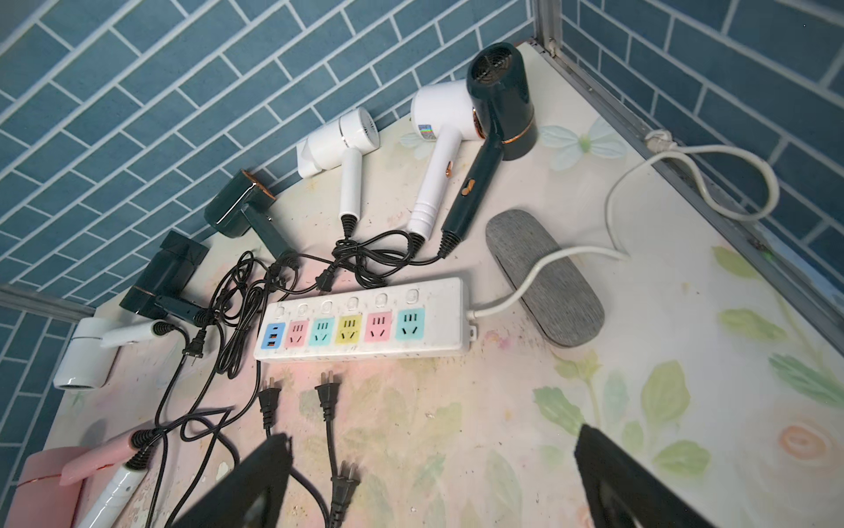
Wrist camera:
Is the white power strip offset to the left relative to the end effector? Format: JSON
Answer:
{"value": true}
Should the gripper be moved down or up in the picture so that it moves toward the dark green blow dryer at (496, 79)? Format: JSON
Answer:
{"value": "up"}
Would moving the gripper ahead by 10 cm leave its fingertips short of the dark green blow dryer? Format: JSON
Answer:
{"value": true}
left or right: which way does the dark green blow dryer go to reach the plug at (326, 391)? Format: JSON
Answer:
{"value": "left"}
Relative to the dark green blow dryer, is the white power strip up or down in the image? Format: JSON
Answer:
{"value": "down"}
